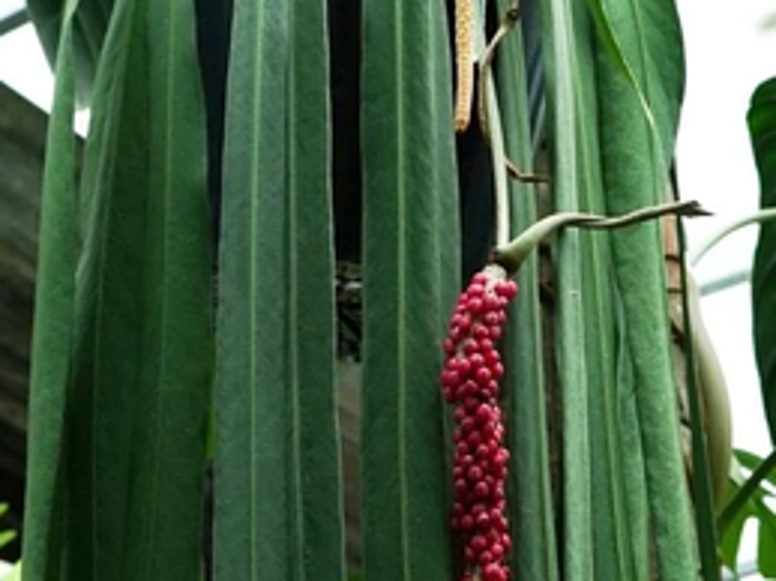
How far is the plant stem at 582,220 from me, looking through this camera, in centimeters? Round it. 201
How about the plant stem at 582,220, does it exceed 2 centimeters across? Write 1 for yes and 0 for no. 0
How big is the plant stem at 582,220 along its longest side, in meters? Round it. 0.13
